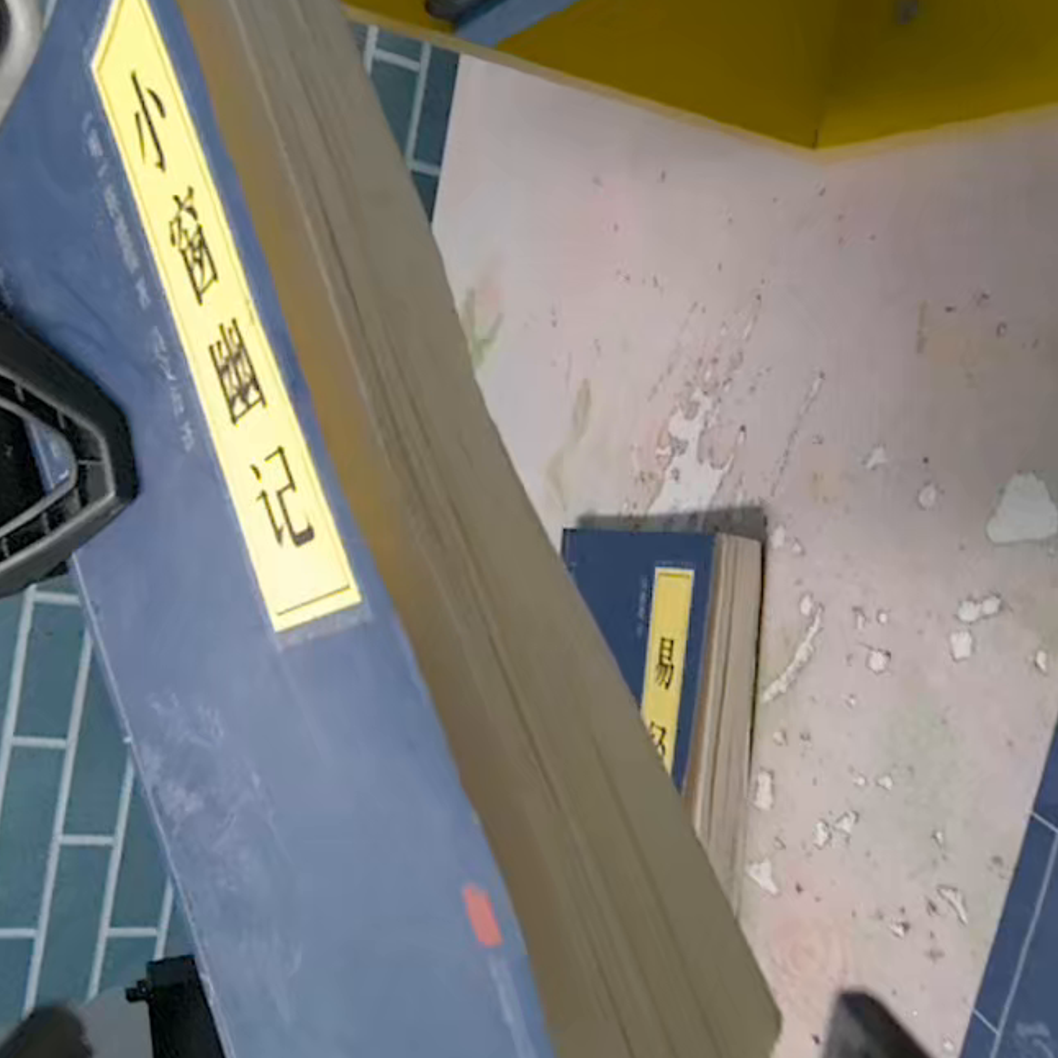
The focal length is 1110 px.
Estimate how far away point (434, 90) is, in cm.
77.0
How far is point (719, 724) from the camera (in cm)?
36.6
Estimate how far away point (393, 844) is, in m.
0.154
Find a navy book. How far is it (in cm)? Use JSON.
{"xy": [357, 934], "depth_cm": 16.8}
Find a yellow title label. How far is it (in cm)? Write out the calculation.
Pixel: (259, 443)
Opposite edges: (113, 2), (318, 617)
Size in pixels = √((318 - 113)² + (617 - 2)²) = 648 px
Actual size ≈ 9.1 cm
Depth = focal length × actual size / size in pixels = 1110 × 9.1 / 648 = 15.6 cm
